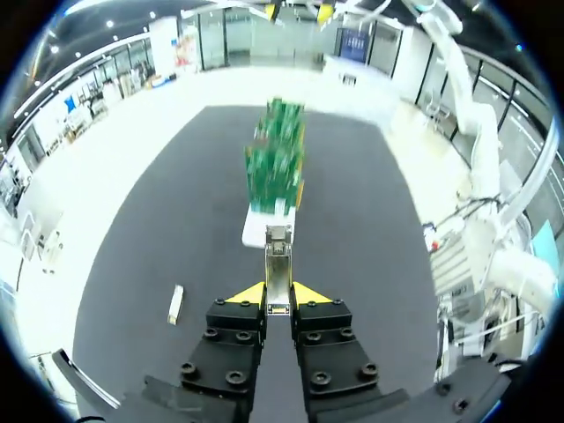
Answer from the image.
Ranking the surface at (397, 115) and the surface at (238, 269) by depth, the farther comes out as the surface at (397, 115).
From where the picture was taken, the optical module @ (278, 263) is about 12 cm away.
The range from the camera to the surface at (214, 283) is 25 cm.
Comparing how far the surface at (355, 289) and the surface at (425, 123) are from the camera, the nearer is the surface at (355, 289).
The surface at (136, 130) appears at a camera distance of 207 cm.
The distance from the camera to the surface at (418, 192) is 151 cm.
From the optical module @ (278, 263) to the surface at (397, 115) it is 396 cm.
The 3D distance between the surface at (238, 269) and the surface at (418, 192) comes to 192 cm.
